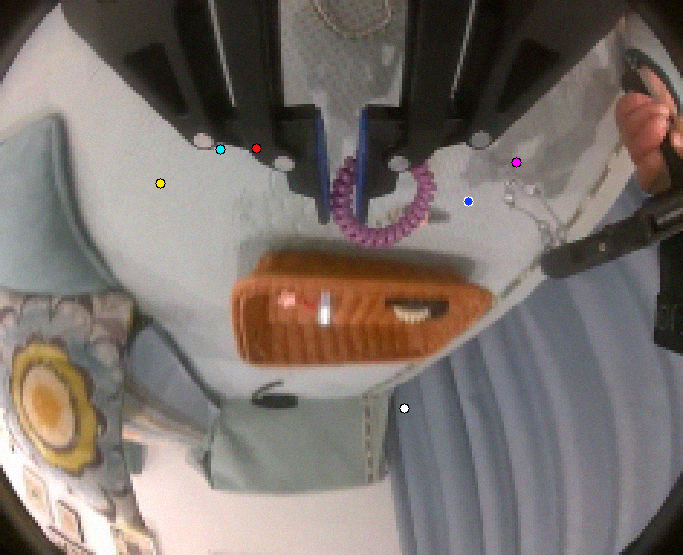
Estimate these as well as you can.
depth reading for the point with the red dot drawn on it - 2.8 in
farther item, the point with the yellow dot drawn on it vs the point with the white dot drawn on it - the point with the white dot drawn on it
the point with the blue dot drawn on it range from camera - 9.3 in
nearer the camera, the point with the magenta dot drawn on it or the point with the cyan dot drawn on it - the point with the cyan dot drawn on it
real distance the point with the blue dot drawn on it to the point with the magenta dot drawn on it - 2.7 in
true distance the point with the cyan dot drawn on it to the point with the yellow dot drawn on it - 2.8 in
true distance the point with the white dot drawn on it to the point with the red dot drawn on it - 48.6 in
